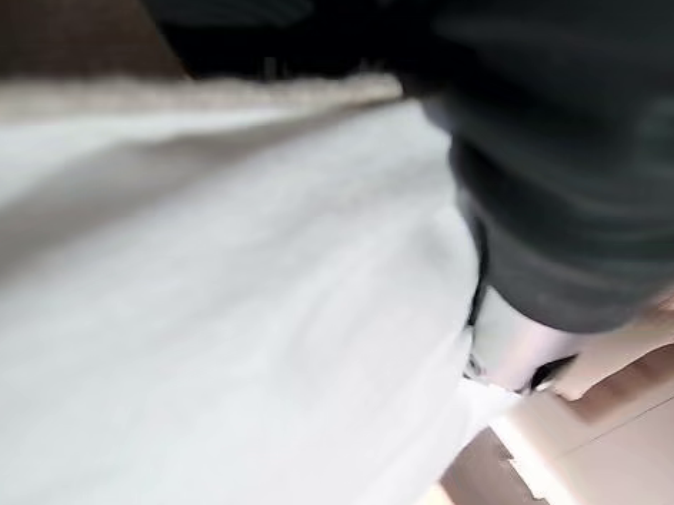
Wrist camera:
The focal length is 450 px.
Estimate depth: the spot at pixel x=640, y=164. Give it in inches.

3.7 inches.

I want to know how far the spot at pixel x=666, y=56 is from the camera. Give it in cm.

7.5 centimetres.

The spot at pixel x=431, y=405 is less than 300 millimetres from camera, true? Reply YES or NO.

YES.

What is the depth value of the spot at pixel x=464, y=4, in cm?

6.9 centimetres.

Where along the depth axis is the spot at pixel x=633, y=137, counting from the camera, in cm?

9.0 centimetres.

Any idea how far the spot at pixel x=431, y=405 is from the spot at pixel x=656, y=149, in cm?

9.7 centimetres.

